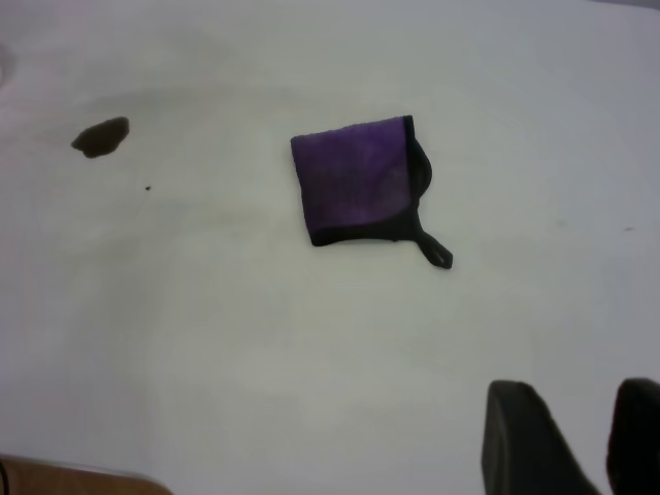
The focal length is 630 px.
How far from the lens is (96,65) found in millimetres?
642

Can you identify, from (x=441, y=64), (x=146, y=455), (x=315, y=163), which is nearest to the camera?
(x=146, y=455)

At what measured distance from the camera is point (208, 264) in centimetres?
53.4

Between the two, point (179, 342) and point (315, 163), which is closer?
point (179, 342)

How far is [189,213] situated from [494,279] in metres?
0.271

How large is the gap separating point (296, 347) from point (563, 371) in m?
0.210

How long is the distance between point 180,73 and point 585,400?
1.572 ft

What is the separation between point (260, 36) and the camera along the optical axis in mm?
667

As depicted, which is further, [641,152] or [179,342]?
[641,152]

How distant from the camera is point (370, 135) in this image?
0.582m

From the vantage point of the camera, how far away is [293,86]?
0.634 meters

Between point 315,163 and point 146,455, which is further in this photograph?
point 315,163

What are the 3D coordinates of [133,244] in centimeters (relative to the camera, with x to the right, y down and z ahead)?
(-16.4, -0.7, 54.2)

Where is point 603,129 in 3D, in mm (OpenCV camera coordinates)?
(271, -120, 614)

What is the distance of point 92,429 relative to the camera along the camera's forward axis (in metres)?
0.466

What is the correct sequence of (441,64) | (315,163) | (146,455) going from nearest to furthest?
(146,455), (315,163), (441,64)

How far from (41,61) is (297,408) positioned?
44.5 cm

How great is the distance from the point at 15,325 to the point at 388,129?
1.178 feet

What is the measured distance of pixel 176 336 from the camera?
19.78 inches

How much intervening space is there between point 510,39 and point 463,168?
0.599 ft

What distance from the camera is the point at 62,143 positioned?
0.593 meters

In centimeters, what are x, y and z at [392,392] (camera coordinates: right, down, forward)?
(5.2, 10.8, 48.3)

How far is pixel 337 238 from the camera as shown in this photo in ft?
1.788
